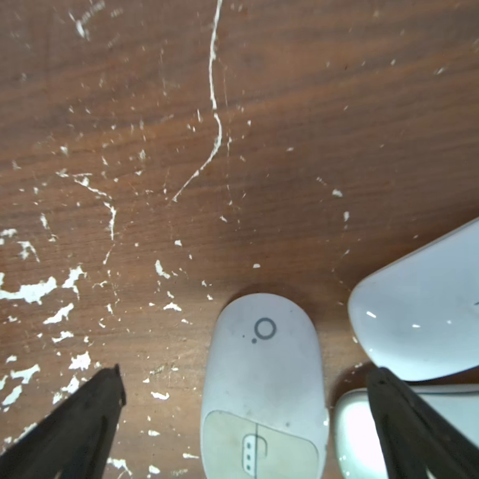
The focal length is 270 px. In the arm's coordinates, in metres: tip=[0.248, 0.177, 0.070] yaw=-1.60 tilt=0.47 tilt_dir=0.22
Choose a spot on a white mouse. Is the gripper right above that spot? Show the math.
White mouse: pixel (263, 406)
Going straight down, the gripper lands at: (249, 346)
Gap right in the picture ~ 0.008 m
Gap up in the picture ~ -0.021 m
Picture right, in the arm's axes = (cos(yaw), sin(yaw)) = (cos(-1.60), sin(-1.60)) = (-0.029, -1.000)
Picture up, in the arm's axes = (-sin(yaw), cos(yaw)) = (1.000, -0.029)
Move = gap right * picture right + gap up * picture up = 0.008 * (-0.029, -1.000) + (-0.021) * (1.000, -0.029) = (-0.021, -0.007) m
Target = tip + move = (0.248, 0.177) + (-0.021, -0.007) = (0.227, 0.170) m
Distance to move = sqrt((-0.021)**2 + (-0.007)**2) = 0.022 m
Lined up (within 0.02 m)? 0.022 >= 0.02, so no
